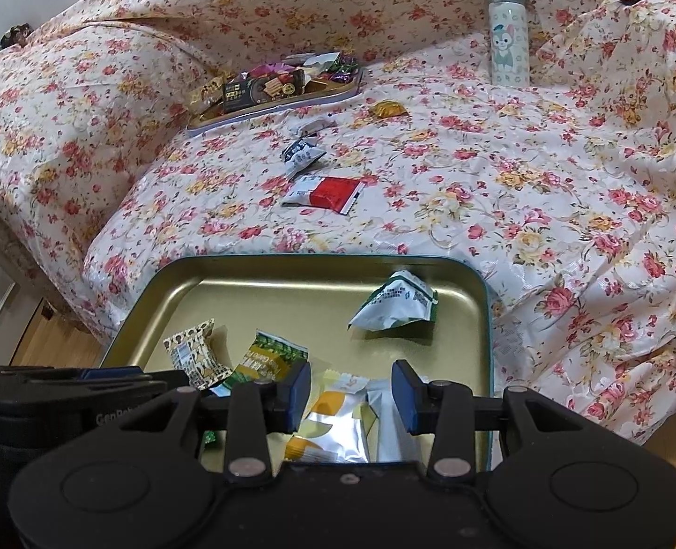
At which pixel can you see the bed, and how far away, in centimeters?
(530, 172), 31.2 centimeters

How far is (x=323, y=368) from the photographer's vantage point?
25.7cm

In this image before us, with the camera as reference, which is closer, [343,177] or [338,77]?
[343,177]

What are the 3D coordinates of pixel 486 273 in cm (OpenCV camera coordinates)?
(11.4, -0.1, 25.3)

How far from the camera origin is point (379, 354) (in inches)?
10.01

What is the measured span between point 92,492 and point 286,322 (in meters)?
0.253

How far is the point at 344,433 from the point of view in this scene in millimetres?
197

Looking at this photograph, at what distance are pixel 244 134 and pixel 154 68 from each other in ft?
0.866

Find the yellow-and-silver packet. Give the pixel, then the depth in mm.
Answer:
[338, 425], 202 mm

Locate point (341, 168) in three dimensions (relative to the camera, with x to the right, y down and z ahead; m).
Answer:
(0.004, -0.120, 0.383)

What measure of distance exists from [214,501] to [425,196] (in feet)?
1.035

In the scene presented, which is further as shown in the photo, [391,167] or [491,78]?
[491,78]

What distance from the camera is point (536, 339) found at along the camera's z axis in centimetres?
23.8

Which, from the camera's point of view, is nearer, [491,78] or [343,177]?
[343,177]

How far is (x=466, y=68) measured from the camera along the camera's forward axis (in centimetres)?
53.6

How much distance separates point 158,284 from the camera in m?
0.331

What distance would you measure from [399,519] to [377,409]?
16.8cm

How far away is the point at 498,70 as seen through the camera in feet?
1.500

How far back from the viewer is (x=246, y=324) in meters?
0.301
